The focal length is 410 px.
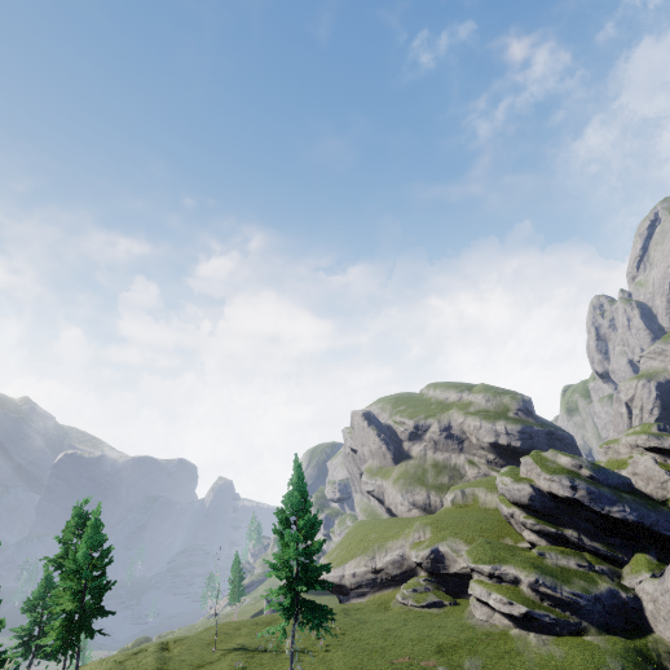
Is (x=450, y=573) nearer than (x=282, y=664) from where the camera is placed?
No

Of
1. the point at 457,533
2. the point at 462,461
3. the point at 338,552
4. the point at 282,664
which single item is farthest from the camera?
the point at 462,461

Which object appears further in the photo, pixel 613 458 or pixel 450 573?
pixel 613 458

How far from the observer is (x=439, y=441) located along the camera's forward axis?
78.5m

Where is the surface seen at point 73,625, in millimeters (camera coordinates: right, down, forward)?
(-18914, 21043, 31336)

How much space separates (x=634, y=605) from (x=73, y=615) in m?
48.2

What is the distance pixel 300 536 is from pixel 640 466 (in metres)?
42.7

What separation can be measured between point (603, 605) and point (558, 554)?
5.26 m

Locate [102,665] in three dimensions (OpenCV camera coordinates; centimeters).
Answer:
(-2107, 3009, 3961)

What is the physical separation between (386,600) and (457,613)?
29.7ft

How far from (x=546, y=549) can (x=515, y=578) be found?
512cm

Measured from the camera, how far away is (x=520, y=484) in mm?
49008

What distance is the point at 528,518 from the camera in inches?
1902

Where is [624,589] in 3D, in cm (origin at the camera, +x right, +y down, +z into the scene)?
(2758, 2433, 4096)

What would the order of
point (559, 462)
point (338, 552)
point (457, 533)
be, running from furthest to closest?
1. point (338, 552)
2. point (457, 533)
3. point (559, 462)

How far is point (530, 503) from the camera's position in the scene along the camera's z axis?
48.1 meters

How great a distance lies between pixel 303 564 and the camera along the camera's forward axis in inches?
1172

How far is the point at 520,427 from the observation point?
70.1 meters

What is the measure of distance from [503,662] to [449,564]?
15.3 metres

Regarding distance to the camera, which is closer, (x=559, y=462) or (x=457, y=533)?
(x=559, y=462)

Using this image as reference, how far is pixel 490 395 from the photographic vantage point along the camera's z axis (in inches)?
3178

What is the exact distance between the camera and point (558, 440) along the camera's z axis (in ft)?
234

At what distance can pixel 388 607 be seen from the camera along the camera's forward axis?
49030 mm
